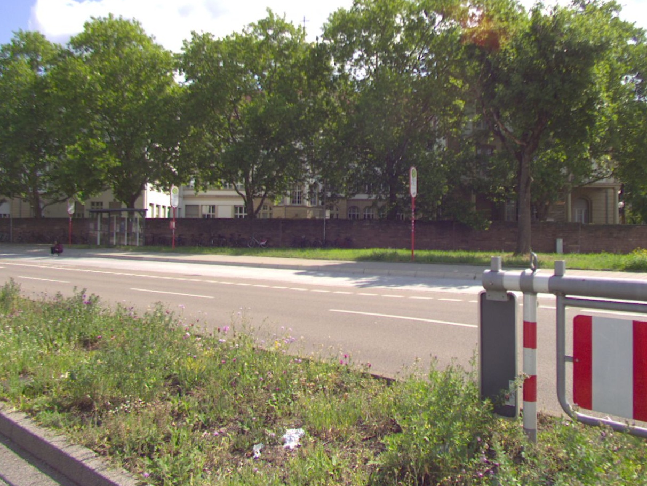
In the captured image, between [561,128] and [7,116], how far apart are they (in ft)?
133

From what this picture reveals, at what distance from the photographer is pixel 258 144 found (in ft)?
118

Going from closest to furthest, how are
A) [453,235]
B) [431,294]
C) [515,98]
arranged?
[431,294] → [515,98] → [453,235]

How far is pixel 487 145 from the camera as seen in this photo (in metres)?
51.2

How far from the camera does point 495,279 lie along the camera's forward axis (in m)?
15.1

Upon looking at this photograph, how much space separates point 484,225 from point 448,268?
20701 millimetres

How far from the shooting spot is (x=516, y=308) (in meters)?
9.17

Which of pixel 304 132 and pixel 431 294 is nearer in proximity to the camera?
pixel 431 294

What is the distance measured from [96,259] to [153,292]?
1820cm

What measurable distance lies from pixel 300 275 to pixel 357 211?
60.4 meters

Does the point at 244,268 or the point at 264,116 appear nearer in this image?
the point at 244,268

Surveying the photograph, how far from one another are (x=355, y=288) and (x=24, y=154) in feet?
117

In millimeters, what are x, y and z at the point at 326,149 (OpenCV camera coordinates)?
(186, -5930, 34561)

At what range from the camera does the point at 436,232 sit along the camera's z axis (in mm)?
39194

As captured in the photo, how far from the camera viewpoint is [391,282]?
1548cm

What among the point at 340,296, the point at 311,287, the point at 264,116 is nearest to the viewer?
the point at 340,296

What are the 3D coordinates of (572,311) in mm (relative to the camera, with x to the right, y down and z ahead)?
(4176, 1114, 8860)

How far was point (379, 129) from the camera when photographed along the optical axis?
38.8 metres

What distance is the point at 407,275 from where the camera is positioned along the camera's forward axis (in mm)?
17010

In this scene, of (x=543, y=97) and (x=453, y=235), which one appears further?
(x=453, y=235)

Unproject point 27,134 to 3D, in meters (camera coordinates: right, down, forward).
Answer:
(-22.04, -7.84, 39.96)

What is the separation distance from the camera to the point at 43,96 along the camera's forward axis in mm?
40663

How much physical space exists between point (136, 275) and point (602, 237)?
33426 mm
